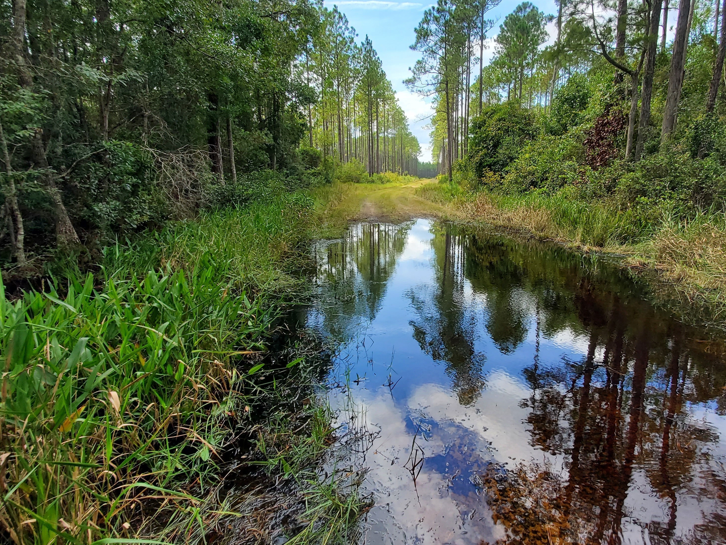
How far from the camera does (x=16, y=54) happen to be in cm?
539

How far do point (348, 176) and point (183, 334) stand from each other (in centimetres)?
2971

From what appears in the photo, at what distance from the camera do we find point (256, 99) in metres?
14.6

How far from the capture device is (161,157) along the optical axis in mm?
8024

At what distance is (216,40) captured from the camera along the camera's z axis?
326 inches

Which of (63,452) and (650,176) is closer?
(63,452)

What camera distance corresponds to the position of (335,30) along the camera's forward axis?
21596 millimetres

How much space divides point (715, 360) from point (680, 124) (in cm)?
1030

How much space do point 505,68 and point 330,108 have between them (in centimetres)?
1231

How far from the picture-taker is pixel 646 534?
6.38 ft

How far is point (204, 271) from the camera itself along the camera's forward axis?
463cm

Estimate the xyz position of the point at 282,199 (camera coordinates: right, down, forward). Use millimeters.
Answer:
(-2350, -2255, 12983)

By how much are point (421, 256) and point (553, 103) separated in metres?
10.7

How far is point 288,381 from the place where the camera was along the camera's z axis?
3.94 metres

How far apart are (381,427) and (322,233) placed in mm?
8831

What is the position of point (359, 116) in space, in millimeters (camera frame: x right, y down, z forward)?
(32, -13861, 36590)

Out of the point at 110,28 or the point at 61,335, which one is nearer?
the point at 61,335

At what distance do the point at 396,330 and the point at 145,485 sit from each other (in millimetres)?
3594

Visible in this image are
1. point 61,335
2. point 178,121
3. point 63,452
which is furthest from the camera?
point 178,121

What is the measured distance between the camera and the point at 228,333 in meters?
3.83

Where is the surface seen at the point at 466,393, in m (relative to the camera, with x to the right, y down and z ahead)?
(0.95, 1.08, 3.56)

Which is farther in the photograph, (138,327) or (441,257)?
(441,257)

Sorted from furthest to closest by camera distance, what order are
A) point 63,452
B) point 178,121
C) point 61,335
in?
point 178,121 > point 61,335 > point 63,452
